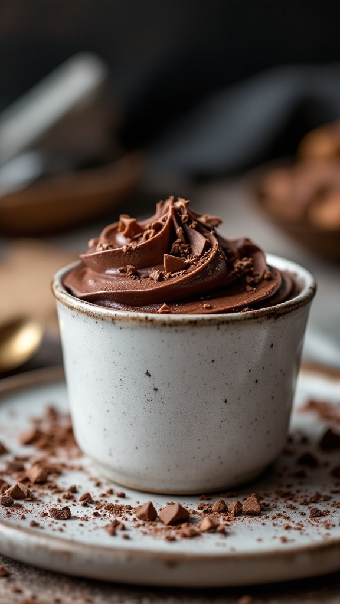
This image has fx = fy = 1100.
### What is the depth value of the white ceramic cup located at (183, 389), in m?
0.343

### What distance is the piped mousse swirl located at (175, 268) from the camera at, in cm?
35.3

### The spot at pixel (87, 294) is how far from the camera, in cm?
35.4

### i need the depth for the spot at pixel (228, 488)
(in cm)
36.0

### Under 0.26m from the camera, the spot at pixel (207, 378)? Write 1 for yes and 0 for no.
0

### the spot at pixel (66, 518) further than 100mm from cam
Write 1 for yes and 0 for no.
1

